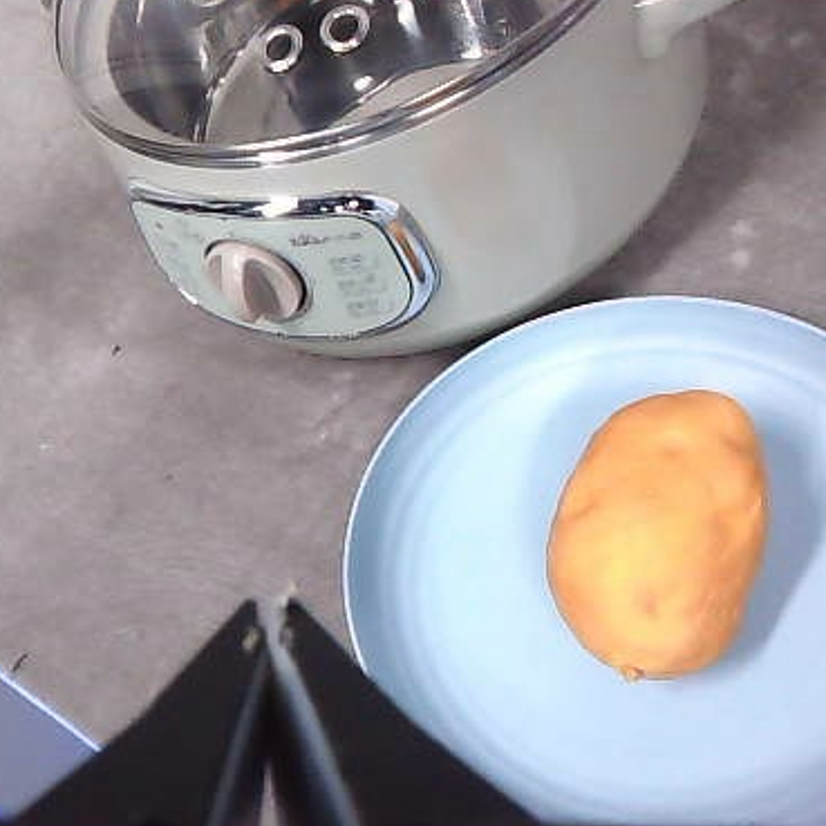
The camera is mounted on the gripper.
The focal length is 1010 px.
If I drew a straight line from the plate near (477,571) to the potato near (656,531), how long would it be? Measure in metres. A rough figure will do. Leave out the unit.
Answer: 0.09
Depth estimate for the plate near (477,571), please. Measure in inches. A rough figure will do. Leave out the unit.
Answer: 15
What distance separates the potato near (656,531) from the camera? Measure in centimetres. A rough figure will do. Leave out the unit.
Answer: 30
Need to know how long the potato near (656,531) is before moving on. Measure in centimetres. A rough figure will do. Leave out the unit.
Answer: 9
